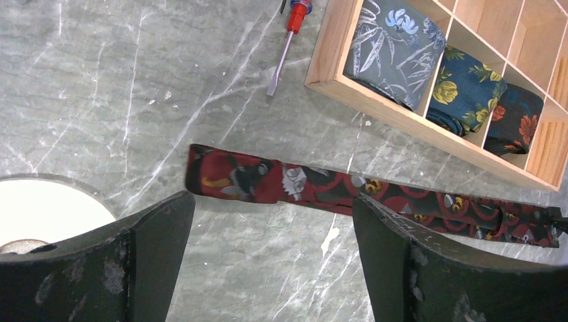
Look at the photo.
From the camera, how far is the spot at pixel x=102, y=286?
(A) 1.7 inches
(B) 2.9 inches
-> B
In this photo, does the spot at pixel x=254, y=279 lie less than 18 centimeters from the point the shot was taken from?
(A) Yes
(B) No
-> B
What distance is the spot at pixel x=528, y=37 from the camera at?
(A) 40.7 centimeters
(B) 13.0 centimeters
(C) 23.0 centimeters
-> A
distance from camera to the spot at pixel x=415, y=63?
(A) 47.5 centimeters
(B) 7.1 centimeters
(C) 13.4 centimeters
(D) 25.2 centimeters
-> D
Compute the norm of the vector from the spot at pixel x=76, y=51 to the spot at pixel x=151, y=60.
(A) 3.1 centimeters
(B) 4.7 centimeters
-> B
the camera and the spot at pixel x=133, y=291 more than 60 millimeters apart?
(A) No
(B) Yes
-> B
